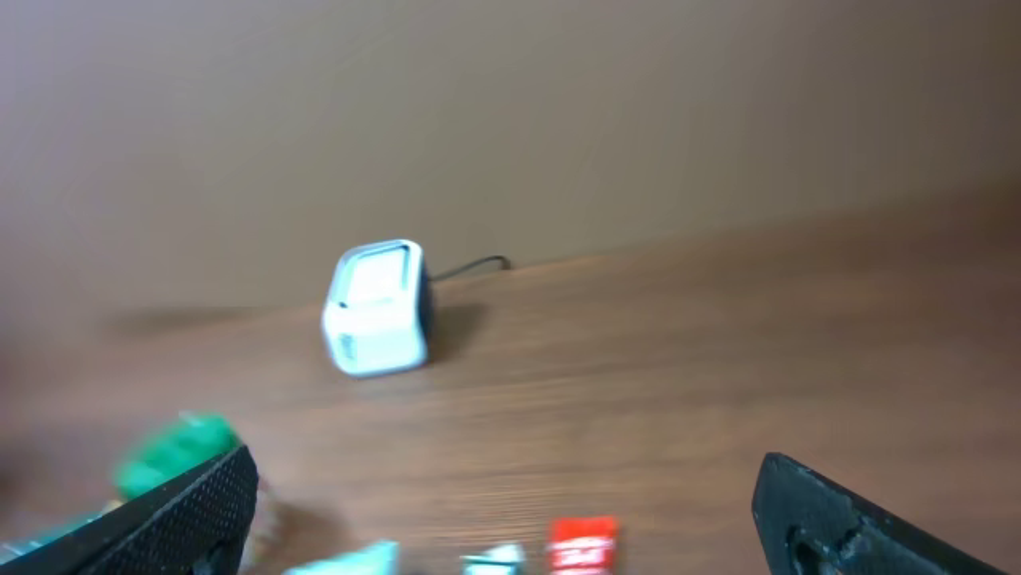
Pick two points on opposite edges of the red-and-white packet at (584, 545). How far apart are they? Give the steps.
Real span ≈ 3.5 cm
Opposite edges: (549, 545), (614, 545)
Span in pixels = 614 - 549 = 65 px
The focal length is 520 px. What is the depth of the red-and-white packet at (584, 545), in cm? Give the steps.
Distance from the camera = focal length × real span / span in pixels = 520 × 3.5 / 65 = 28.0 cm
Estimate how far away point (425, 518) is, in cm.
32.5
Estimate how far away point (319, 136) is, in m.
0.598
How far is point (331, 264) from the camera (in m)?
0.681
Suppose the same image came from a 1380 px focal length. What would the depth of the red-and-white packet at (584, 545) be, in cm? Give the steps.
Distance from the camera = focal length × real span / span in pixels = 1380 × 3.5 / 65 = 74.3 cm
